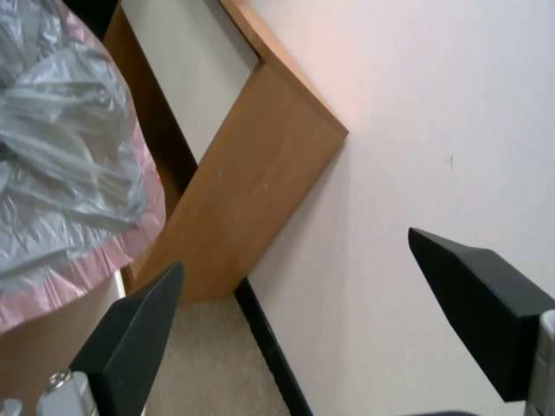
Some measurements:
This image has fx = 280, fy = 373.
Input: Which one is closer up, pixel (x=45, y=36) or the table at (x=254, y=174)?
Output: pixel (x=45, y=36)
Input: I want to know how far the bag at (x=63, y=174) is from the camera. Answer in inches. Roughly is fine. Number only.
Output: 9
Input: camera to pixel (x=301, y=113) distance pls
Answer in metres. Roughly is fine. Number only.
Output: 0.47
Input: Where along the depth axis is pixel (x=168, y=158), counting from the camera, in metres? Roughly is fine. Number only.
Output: 0.77
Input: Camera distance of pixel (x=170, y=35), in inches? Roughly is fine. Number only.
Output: 18
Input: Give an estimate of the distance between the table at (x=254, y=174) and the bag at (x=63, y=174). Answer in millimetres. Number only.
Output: 301
